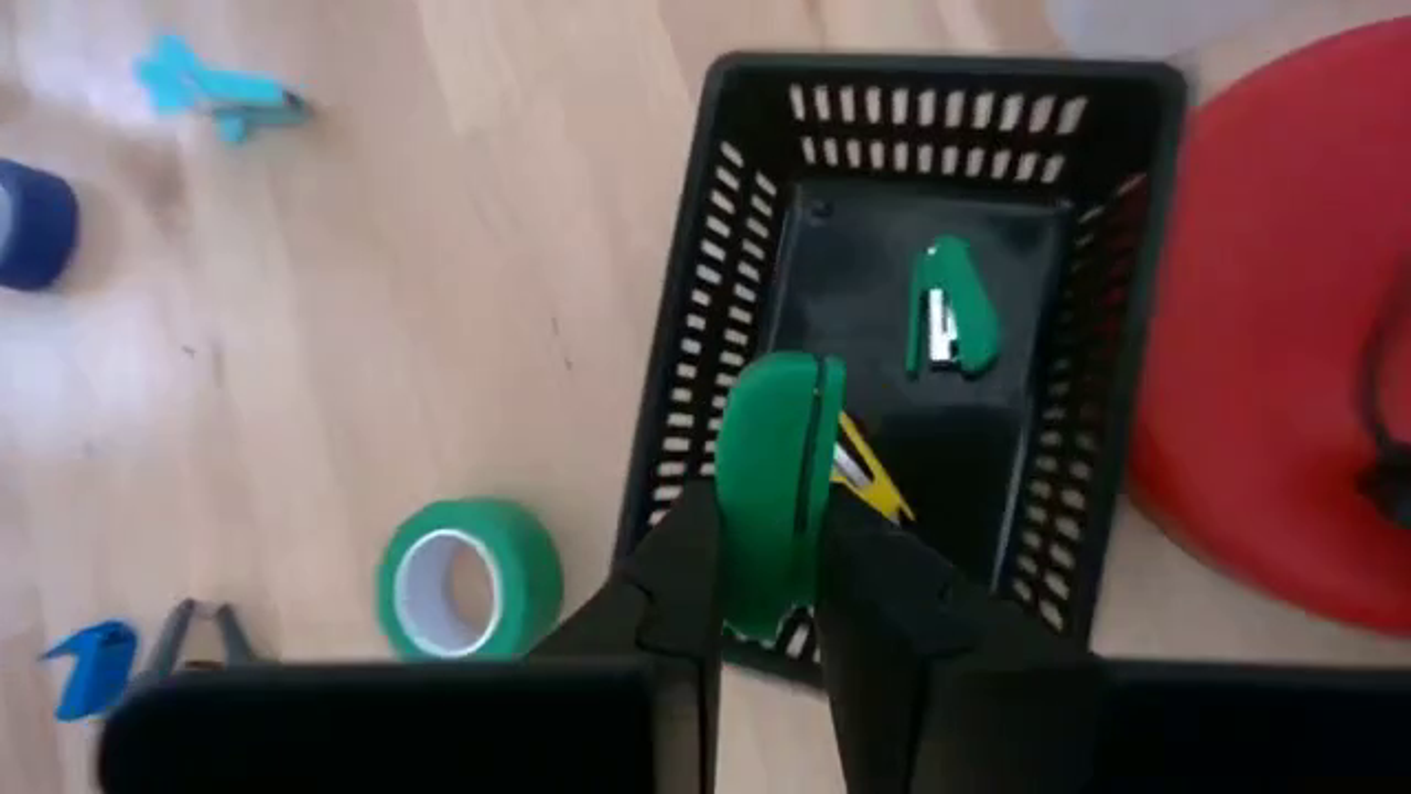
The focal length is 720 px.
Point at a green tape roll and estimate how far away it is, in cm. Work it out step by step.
Position in the image: (492, 528)
Endpoints: (380, 578), (561, 578)
Apparent size = 561 - 380 = 181 px
Actual size ≈ 6.2 cm
Distance from the camera = focal length * actual size / apparent size = 720 * 6.2 / 181 = 24.7 cm
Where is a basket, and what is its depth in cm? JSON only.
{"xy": [869, 153], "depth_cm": 20.9}
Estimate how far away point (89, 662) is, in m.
0.303
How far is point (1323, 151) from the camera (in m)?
0.165
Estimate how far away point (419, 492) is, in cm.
27.5
